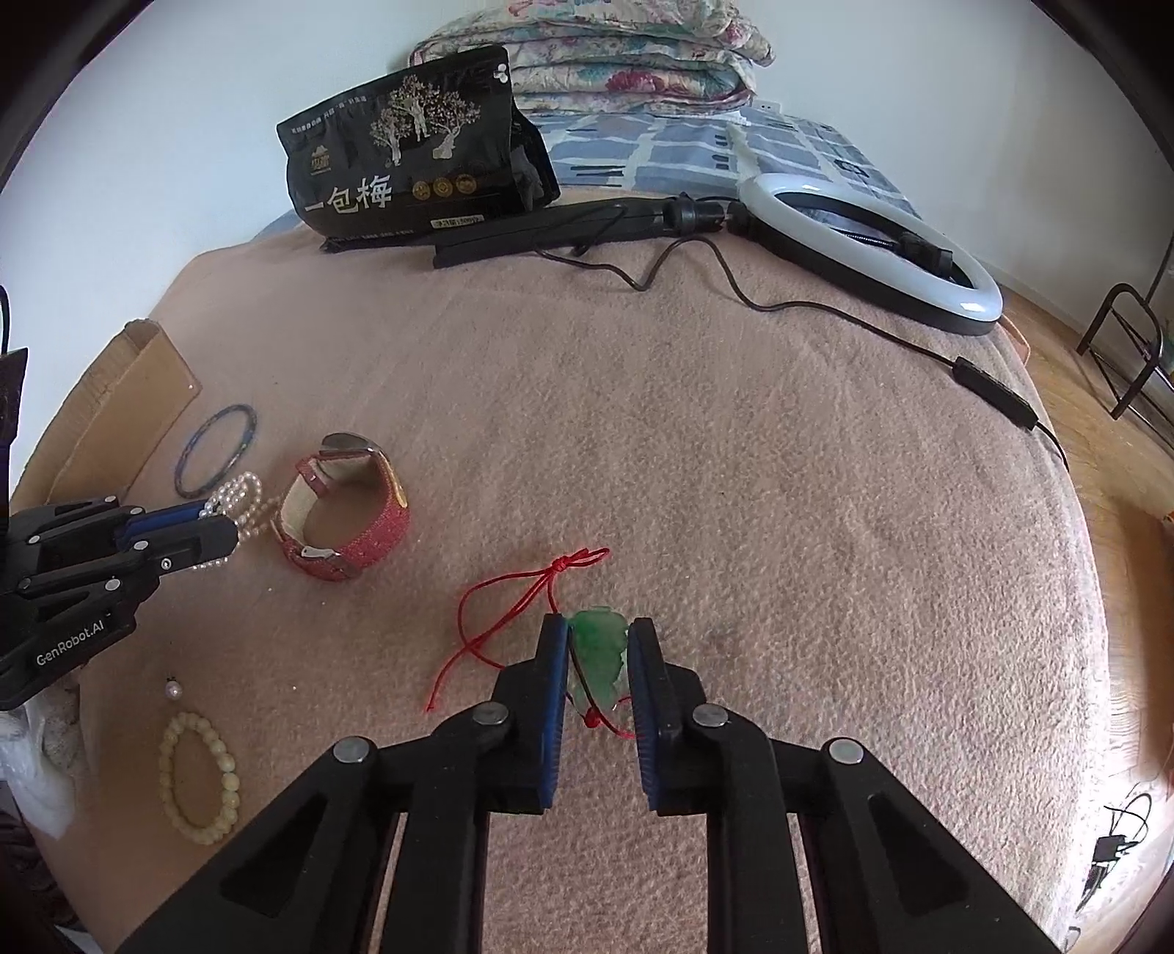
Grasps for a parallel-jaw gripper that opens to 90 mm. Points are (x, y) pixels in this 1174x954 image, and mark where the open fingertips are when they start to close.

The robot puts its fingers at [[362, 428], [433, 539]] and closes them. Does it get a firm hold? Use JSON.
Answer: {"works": false, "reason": "slips"}

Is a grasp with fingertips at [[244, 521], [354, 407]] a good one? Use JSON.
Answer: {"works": false, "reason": "misses"}

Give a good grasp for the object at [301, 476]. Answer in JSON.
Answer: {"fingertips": [[282, 582], [410, 448]]}

